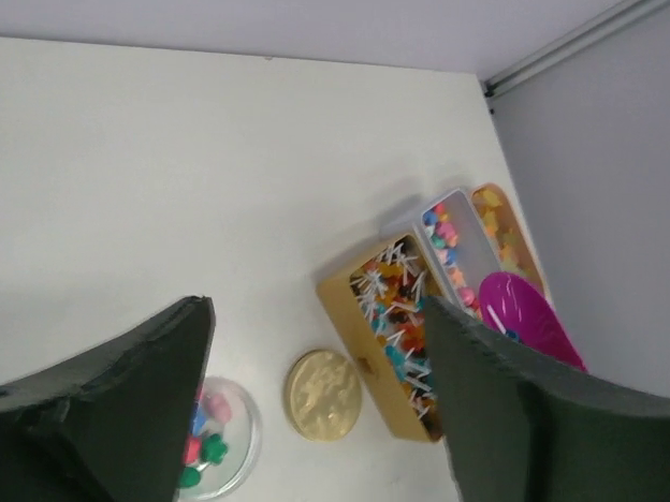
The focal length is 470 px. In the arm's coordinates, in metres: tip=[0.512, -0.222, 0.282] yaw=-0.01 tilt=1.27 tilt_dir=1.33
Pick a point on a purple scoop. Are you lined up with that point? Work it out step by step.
Purple scoop: pixel (526, 314)
Spot straight below the gripper: (111, 359)
Error right in the image ~ 0.219 m
Error up in the image ~ 0.029 m
Image right, in the arm's axes = (cos(yaw), sin(yaw)) = (cos(-0.01), sin(-0.01)) = (1.000, -0.010)
Image up, in the arm's axes = (-sin(yaw), cos(yaw)) = (0.010, 1.000)
Move = error right * image right + error up * image up = 0.219 * (1.000, -0.010) + 0.029 * (0.010, 1.000) = (0.219, 0.027) m
Target = tip + move = (0.512, -0.222) + (0.219, 0.027) = (0.731, -0.195) m
Distance to move = sqrt(0.219**2 + 0.027**2) = 0.221 m
Lined up (within 0.02 m)? 0.221 >= 0.02, so no
